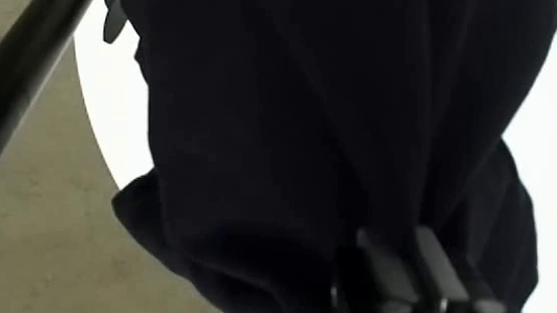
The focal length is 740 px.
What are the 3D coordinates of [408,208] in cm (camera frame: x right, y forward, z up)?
(3.1, 17.9, -1.3)

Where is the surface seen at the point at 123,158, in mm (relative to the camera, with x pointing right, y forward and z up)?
(-170, 810, -2)

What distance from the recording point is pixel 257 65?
0.644 ft

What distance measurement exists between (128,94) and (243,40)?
0.583m

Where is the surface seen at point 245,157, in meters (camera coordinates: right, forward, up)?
(-0.009, 0.196, 0.000)

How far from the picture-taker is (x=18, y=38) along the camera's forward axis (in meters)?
0.358

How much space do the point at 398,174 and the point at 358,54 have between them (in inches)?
1.24

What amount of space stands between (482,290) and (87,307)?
6.464ft

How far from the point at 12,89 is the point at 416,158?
0.212 metres

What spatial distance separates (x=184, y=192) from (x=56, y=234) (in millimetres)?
1739

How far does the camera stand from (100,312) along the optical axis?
2001 millimetres

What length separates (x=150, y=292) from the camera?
1945mm

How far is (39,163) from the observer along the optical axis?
1.731 meters

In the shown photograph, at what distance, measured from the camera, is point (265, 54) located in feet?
0.643

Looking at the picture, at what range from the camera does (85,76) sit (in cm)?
75.4

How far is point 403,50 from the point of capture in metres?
0.183

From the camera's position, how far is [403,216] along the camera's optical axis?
17.8 cm

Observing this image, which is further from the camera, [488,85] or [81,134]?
[81,134]

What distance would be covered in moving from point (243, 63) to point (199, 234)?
4.9cm

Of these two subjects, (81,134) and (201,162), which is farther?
(81,134)
